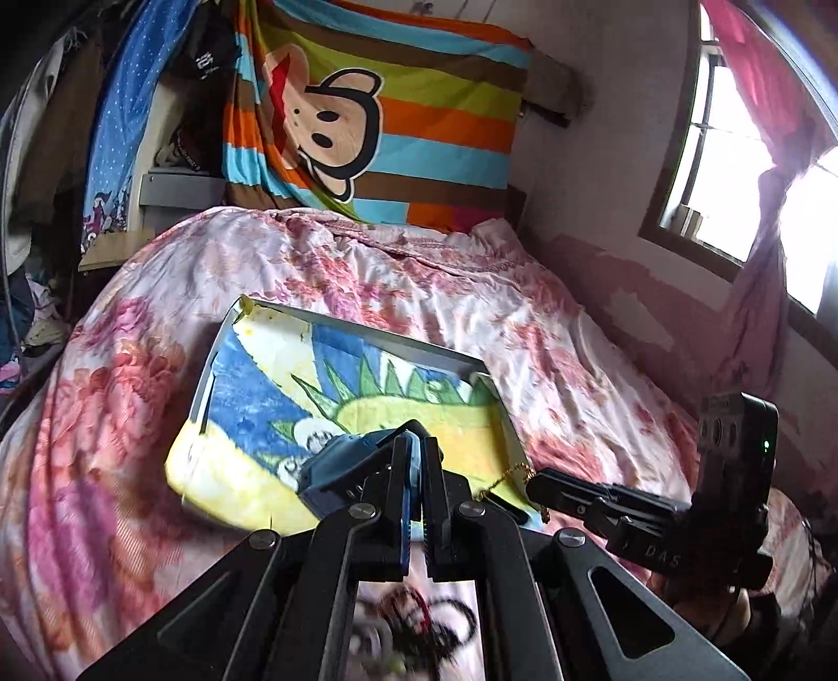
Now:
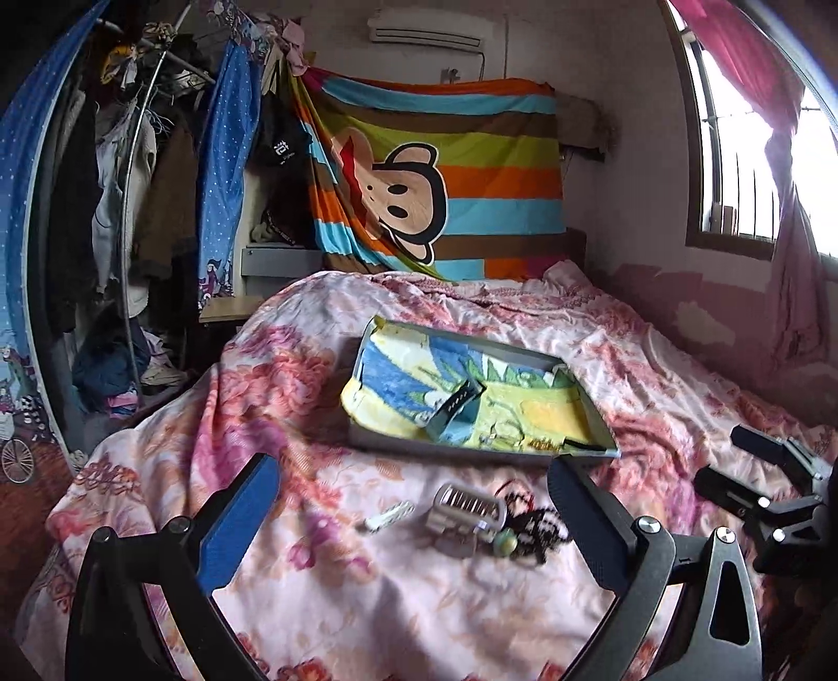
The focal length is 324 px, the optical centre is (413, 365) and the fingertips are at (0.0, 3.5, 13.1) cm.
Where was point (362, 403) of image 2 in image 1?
[202, 461]
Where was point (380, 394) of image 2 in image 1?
[231, 432]
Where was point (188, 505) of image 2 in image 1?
out of view
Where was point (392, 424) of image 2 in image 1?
[245, 485]
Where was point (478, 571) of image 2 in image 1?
out of view
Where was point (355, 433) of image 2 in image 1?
[191, 512]
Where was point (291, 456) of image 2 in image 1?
[120, 553]
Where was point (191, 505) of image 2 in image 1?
out of view
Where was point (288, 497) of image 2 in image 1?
[127, 624]
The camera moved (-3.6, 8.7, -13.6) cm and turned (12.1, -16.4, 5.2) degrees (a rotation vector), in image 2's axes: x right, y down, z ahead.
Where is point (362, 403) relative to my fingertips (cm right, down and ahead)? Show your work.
In image 1: (202, 461)
Lens distortion: too large to triangulate
Depth by eye ≈ 35.4 cm
Right of the camera = (x − centre x) × depth / focal length = (362 − 413) × 35.4 / 324 = -5.6 cm
Down from the camera = (y − centre y) × depth / focal length = (403 − 365) × 35.4 / 324 = 4.2 cm
From the fingertips = (right, down, depth) − fingertips = (-5.6, 4.2, 35.4) − (0.0, 3.5, 13.1) = (-5.6, 0.7, 22.3) cm
If I closed now, would that point be between the fingertips? no
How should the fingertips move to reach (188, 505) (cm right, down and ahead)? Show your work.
In image 1: out of view, so can't triangulate
Depth by eye ≈ 18.7 cm
Right of the camera ≈ -17.4 cm
Down from the camera ≈ 10.8 cm
From the fingertips = (right, down, depth) − fingertips = (-17.4, 10.8, 18.7) − (0.0, 3.5, 13.1) = (-17.4, 7.3, 5.6) cm
If I closed now, would that point be between the fingertips? no
